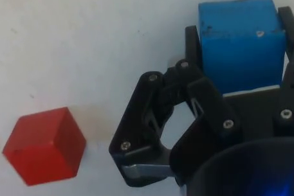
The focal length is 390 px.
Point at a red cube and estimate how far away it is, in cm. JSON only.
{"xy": [46, 145], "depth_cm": 34.2}
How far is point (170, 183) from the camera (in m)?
0.451
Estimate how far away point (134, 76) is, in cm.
35.9
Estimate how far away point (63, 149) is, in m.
0.356
